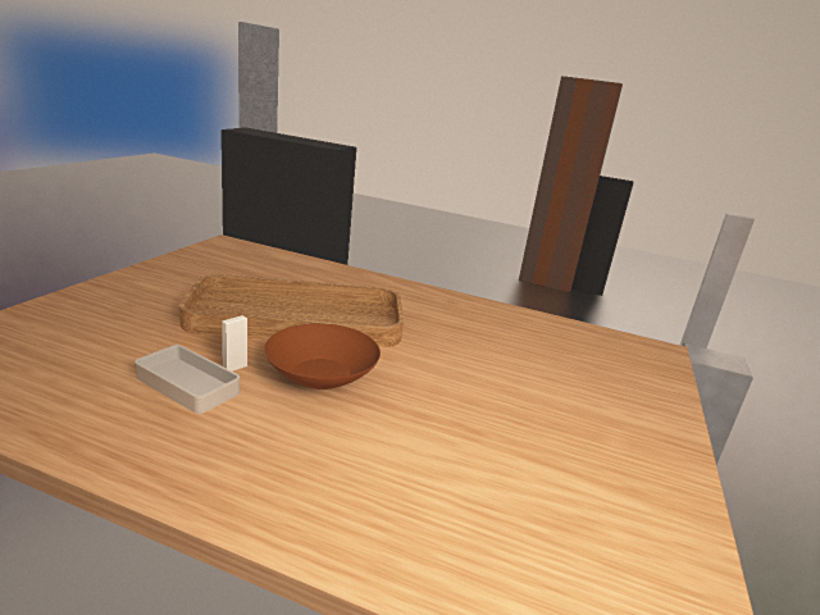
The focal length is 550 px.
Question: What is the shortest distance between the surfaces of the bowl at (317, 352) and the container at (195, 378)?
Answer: 38mm

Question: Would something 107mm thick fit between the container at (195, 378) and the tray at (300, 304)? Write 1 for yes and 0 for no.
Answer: 0

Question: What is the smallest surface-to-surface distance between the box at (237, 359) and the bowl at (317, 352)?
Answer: 27mm

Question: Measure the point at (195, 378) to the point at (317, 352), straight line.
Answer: 157mm

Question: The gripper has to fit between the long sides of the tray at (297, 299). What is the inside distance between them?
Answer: 144mm

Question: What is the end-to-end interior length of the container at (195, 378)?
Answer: 113mm

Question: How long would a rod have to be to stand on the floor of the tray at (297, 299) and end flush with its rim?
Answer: 25mm

